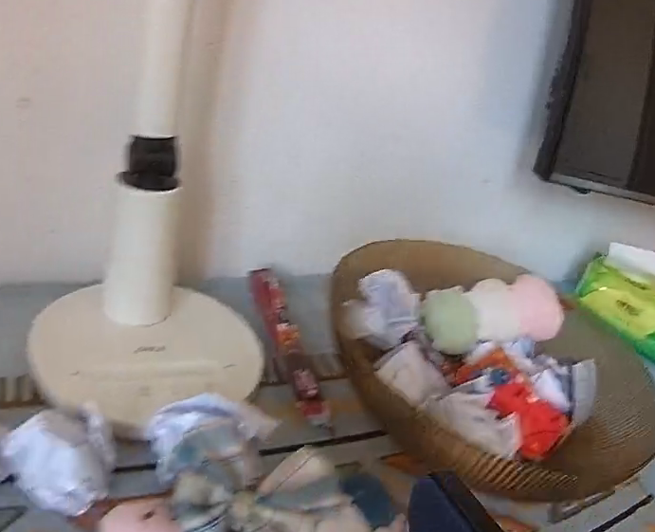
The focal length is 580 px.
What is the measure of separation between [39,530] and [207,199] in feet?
0.930

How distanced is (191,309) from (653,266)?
508 mm

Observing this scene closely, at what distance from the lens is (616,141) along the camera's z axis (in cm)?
48.4

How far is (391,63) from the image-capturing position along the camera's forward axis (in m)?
0.464

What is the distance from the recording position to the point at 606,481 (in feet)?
0.967

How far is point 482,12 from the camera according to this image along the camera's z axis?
1.575 ft

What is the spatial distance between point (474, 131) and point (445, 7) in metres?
0.123

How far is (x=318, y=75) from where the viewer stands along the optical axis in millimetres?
441

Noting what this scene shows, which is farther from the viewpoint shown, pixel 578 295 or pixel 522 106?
pixel 578 295

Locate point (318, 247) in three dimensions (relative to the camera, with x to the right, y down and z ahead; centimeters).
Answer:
(-0.8, -1.6, 52.0)

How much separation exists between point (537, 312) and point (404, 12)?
254 millimetres

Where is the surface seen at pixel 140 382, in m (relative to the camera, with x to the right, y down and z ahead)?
(-0.111, 0.070, 0.332)

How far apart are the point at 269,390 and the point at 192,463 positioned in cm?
13.6

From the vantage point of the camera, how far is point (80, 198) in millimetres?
400

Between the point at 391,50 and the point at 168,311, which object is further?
the point at 391,50

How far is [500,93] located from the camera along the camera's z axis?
1.740 ft

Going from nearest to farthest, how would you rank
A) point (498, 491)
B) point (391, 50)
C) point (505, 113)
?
point (498, 491)
point (391, 50)
point (505, 113)

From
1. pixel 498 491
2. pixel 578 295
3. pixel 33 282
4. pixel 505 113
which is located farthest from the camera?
pixel 578 295

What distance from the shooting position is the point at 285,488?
0.252m

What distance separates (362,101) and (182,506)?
1.144 feet

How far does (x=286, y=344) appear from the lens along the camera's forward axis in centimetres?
40.3

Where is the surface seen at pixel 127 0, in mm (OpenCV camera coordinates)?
(-124, -182, 348)

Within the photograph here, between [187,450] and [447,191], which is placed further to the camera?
[447,191]
